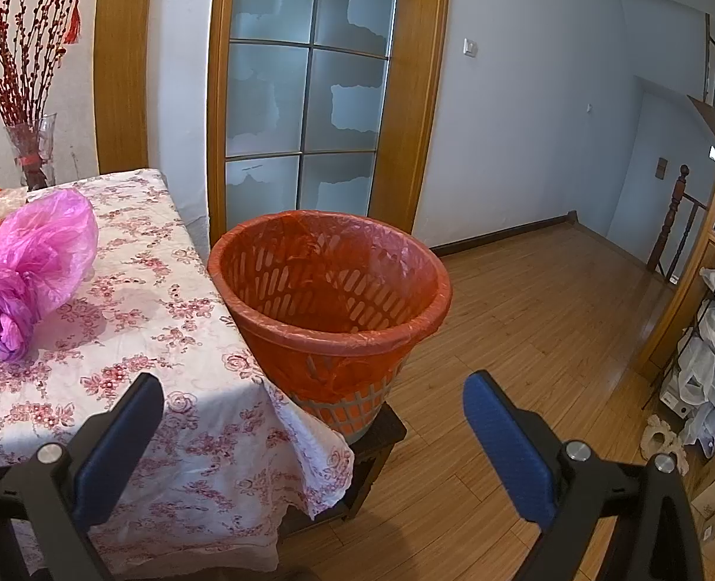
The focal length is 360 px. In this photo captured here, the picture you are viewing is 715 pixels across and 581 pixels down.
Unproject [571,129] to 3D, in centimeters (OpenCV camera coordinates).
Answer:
(190.7, -135.0, 252.1)

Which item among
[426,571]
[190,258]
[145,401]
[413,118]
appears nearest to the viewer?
[145,401]

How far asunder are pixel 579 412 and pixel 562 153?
228.5 cm

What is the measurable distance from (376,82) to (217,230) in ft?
3.63

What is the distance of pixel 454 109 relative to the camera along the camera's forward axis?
1.62 metres

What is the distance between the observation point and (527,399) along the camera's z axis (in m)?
1.28

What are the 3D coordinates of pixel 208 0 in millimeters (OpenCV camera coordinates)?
(-419, -876, 757)

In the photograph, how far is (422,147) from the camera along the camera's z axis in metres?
1.61

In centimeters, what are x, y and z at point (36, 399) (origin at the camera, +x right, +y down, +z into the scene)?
(-22.2, 8.2, 17.2)

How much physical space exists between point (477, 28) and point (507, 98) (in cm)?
52.8

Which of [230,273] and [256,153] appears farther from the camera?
[256,153]

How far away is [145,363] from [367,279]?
14.81 inches

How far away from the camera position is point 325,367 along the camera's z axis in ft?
1.07

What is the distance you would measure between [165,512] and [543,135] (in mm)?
2897

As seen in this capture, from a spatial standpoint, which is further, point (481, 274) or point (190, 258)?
point (481, 274)

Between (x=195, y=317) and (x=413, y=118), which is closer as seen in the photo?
(x=195, y=317)

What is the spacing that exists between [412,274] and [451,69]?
1.48m

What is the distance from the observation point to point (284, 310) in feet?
1.86

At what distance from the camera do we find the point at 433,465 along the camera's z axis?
1.01m

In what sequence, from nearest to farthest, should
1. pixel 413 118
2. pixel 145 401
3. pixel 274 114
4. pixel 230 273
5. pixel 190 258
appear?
pixel 145 401 → pixel 190 258 → pixel 230 273 → pixel 274 114 → pixel 413 118

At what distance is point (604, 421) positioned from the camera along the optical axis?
1.21 metres

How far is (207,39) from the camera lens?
834mm

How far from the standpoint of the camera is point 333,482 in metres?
0.31
